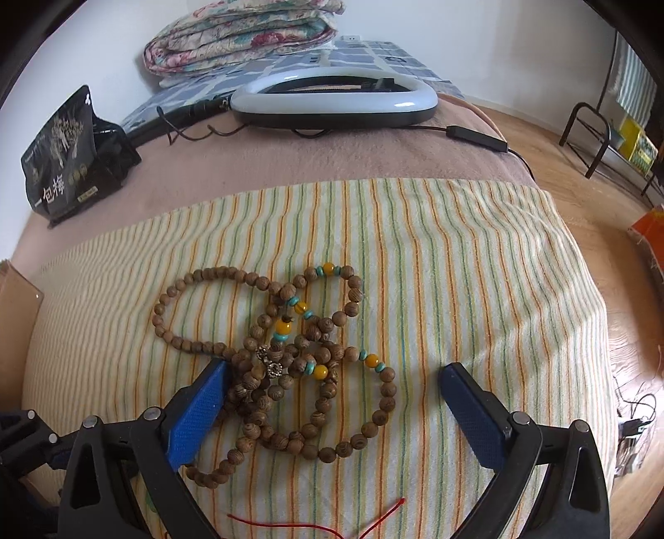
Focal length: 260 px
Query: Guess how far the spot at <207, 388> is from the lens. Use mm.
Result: Approximately 83 mm.
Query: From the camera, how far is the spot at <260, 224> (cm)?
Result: About 14.8 cm from the camera.
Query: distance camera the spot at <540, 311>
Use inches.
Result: Looks like 4.3 in.
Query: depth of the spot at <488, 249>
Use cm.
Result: Approximately 12.9 cm.
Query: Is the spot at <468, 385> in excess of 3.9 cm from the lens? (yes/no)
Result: yes
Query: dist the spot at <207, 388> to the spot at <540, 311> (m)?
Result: Straight line: 0.168 m.
